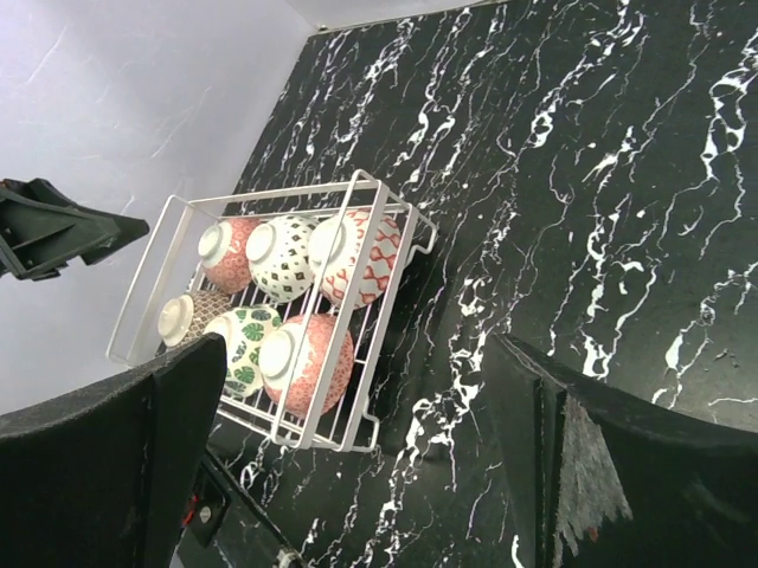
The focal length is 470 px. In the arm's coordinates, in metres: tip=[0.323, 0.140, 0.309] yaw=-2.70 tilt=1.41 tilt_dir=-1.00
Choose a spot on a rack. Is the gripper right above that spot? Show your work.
Rack: pixel (348, 428)
Where the gripper would land: (600, 448)
Offset right in the picture ≈ -0.208 m
Offset up in the picture ≈ 0.033 m
Picture right, in the arm's axes = (cos(yaw), sin(yaw)) = (cos(-2.70), sin(-2.70)) = (-0.904, -0.427)
Picture up, in the arm's axes = (-sin(yaw), cos(yaw)) = (0.427, -0.904)
Move = offset right × picture right + offset up × picture up = -0.208 × (-0.904, -0.427) + 0.033 × (0.427, -0.904) = (0.202, 0.059) m
New position = tip + move = (0.323, 0.140) + (0.202, 0.059) = (0.525, 0.199) m
Length of the move = √(0.202² + 0.059²) = 0.210 m
Lined up (within 0.02 m)? 0.210 ≥ 0.02, so no
